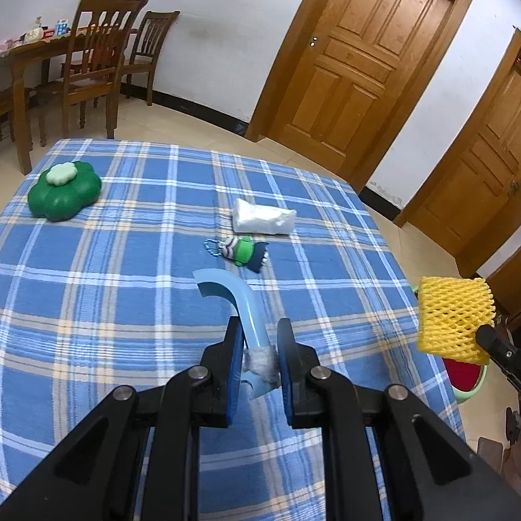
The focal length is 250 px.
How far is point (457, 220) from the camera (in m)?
1.70
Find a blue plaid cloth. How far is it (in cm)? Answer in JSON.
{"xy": [83, 306], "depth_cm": 16.6}
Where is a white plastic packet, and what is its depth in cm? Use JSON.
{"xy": [249, 217], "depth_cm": 26.8}
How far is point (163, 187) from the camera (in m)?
0.29
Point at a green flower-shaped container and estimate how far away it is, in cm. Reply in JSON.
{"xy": [56, 202], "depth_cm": 18.8}
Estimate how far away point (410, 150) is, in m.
1.39
